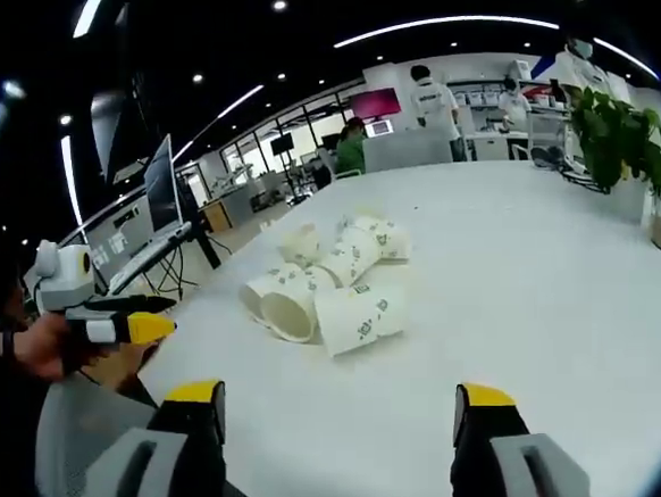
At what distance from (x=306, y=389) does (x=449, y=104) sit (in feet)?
8.458

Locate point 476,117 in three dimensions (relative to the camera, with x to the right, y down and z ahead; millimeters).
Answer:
(2841, -2700, 3599)

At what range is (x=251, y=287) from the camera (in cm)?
29.9

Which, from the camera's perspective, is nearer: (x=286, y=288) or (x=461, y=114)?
(x=286, y=288)

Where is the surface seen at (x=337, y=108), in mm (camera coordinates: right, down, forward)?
(148, -3364, 5033)

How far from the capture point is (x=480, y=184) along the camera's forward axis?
591 mm

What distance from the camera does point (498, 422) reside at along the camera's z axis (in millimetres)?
53

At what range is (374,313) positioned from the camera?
0.703 ft

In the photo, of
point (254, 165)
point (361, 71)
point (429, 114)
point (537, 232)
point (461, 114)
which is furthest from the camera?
point (254, 165)

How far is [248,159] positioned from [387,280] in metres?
6.369

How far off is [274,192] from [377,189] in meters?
4.847

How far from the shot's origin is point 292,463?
13.9 centimetres

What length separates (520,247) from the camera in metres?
0.291

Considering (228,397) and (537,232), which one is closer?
(228,397)

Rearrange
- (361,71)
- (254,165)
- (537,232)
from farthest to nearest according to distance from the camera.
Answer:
(254,165)
(361,71)
(537,232)

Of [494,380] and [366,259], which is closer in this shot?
[494,380]

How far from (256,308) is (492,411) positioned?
12.57 inches

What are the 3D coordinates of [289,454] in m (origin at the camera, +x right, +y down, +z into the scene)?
(-0.038, 0.177, 0.148)

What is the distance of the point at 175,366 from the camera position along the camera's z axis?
297 mm

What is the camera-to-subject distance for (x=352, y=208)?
0.699 meters

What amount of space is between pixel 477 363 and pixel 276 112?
6.451 m

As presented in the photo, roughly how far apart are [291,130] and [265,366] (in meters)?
6.105

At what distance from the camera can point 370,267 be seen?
0.383 m
